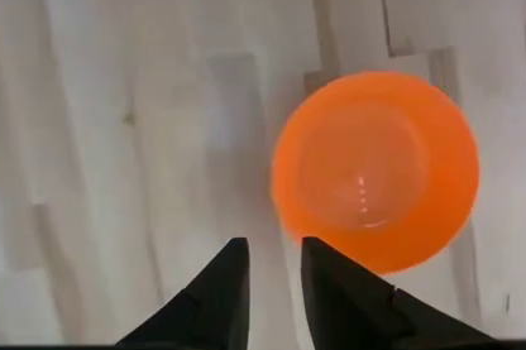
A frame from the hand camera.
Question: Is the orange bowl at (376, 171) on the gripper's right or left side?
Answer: Right

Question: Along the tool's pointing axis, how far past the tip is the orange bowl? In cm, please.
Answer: 17.0 centimetres

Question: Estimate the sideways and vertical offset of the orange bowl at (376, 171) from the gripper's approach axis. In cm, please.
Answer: Right: 7.7 centimetres, down: 2.8 centimetres

